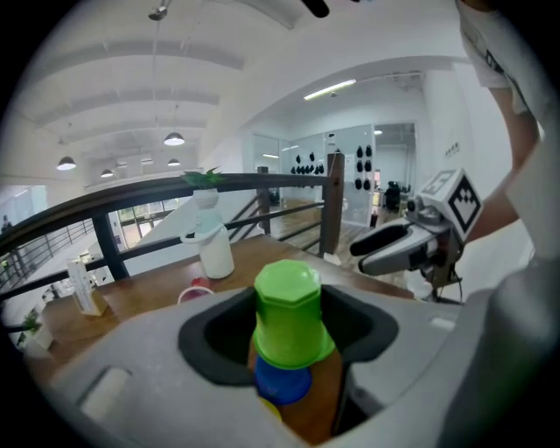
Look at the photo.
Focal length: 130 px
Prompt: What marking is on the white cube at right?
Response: It has black-and-white square fiducial markers on its faces.

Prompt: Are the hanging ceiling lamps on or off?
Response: The hanging lamps appear to be lit.

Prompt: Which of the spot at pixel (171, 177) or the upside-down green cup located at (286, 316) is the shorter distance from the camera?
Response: The upside-down green cup located at (286, 316)

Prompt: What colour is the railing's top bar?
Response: Dark brown or black

